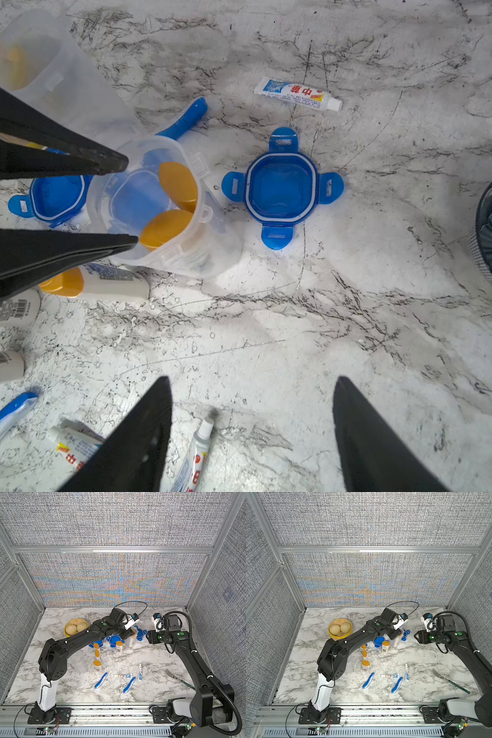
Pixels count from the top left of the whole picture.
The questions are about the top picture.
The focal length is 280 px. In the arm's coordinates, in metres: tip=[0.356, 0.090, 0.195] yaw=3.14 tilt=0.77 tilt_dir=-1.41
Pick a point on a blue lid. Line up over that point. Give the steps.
Blue lid: at (282, 188)
Going straight down, the gripper lands at: (285, 351)
Offset right in the picture: about 0.001 m
Offset up in the picture: about 0.163 m
Picture right, in the arm's axes = (cos(yaw), sin(yaw)) = (cos(3.14), sin(3.14)) = (-1.000, 0.002)
Picture up, in the arm's axes = (-sin(yaw), cos(yaw)) = (-0.002, -1.000)
Move = offset right * picture right + offset up * picture up = 0.001 * (-1.000, 0.002) + 0.163 * (-0.002, -1.000) = (-0.001, -0.163) m
New position = tip + move = (0.356, 0.090) + (-0.001, -0.163) = (0.355, -0.073) m
Length of the move = sqrt((-0.001)^2 + (-0.163)^2) = 0.163 m
Lined up before moving (within 0.02 m)? 0.163 >= 0.02, so no
